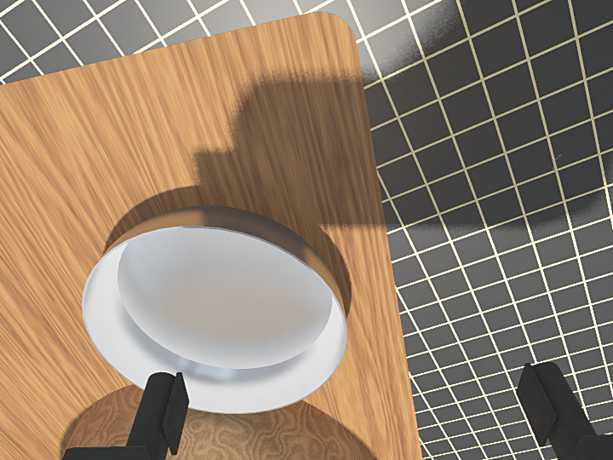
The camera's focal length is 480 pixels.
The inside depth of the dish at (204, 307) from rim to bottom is 26 millimeters.
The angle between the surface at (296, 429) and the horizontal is 90°.
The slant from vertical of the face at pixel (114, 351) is 4°.
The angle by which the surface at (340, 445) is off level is 90°.
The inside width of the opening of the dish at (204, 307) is 125 millimeters.
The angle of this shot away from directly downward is 35°.
